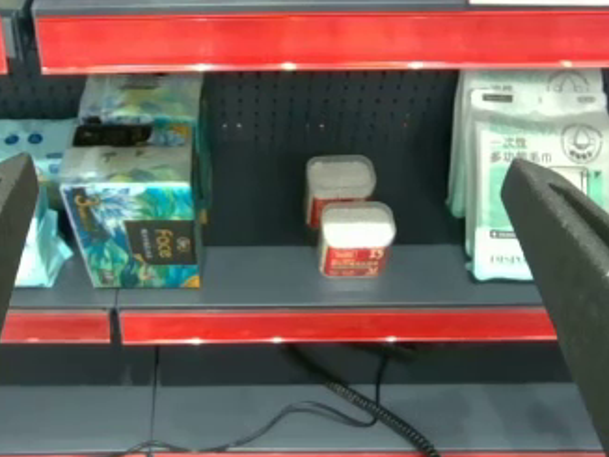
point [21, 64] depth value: 41.0 centimetres
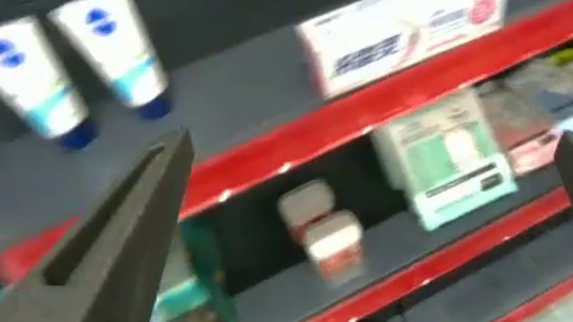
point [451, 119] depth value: 75.5 centimetres
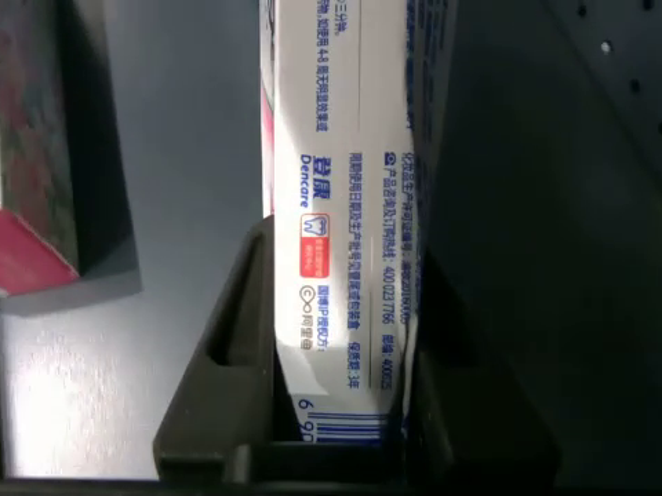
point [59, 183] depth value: 16.1 centimetres
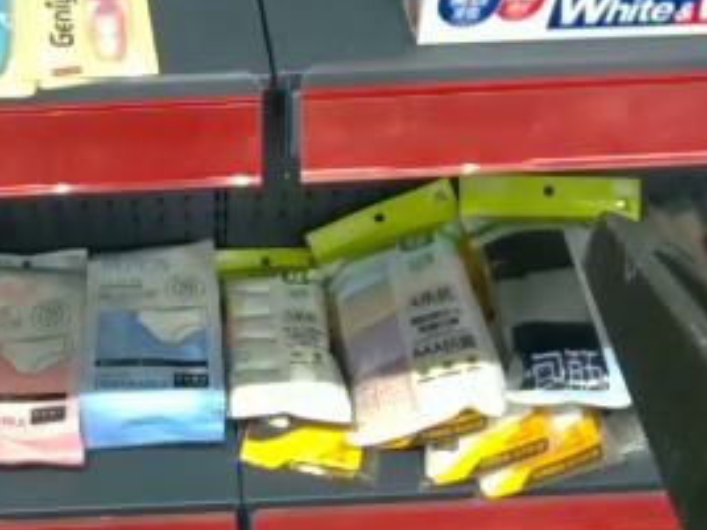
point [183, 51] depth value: 36.7 centimetres
